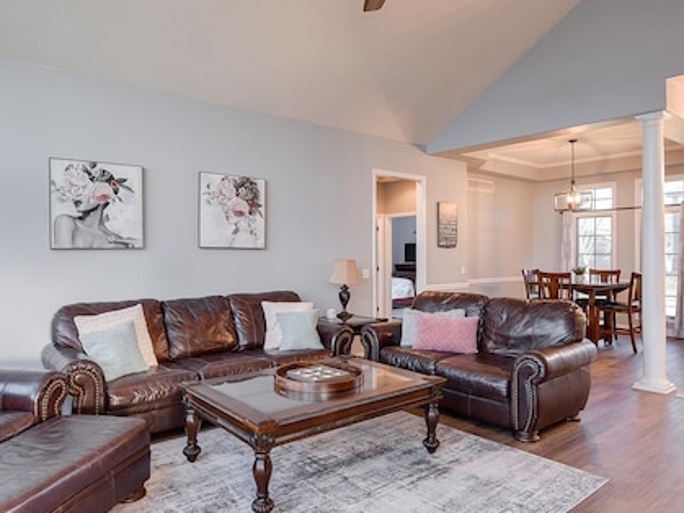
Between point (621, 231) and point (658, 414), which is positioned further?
point (621, 231)

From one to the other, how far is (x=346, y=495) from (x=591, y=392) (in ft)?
10.1

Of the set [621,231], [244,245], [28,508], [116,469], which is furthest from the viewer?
[621,231]

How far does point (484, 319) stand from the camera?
438 centimetres

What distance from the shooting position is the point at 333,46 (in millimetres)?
4451

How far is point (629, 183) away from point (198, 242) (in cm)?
707

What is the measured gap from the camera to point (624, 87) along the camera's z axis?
186 inches

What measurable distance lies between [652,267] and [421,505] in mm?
3618

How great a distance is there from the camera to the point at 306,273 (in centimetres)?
535

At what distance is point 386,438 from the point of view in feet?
11.2

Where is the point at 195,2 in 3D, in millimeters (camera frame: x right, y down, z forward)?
(-1140, -1962, 3622)

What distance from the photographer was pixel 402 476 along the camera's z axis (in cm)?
284

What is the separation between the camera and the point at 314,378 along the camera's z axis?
2.97 metres

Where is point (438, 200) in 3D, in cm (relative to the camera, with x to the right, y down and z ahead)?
(134, -79, 669)

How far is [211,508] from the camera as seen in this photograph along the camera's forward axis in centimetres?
246

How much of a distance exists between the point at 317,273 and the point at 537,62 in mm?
3467

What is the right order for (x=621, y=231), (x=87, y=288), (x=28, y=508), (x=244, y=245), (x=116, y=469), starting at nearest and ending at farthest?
(x=28, y=508), (x=116, y=469), (x=87, y=288), (x=244, y=245), (x=621, y=231)

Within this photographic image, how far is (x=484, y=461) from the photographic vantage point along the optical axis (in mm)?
3054

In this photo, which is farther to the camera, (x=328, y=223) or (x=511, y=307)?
(x=328, y=223)

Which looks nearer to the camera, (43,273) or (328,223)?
(43,273)

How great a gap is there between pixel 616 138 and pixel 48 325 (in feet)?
23.4

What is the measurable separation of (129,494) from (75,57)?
10.7 ft

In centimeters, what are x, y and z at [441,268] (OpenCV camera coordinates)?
(140, 17, 678)
